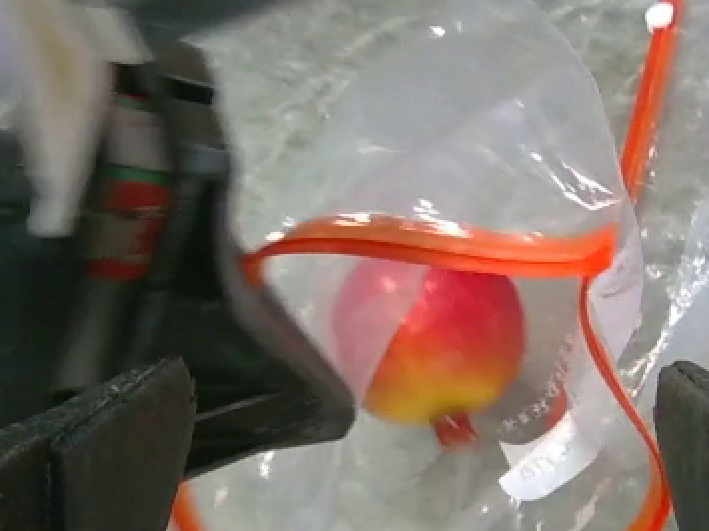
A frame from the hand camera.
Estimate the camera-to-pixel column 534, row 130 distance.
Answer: Close to 41.4 centimeters.
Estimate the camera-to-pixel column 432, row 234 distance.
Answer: Close to 17.1 centimeters.
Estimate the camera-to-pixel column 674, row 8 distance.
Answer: Close to 41.3 centimeters.
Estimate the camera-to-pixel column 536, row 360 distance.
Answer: Close to 36.4 centimeters.
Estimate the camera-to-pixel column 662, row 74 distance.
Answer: Close to 40.0 centimeters.
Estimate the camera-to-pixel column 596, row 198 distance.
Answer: Close to 38.2 centimeters.
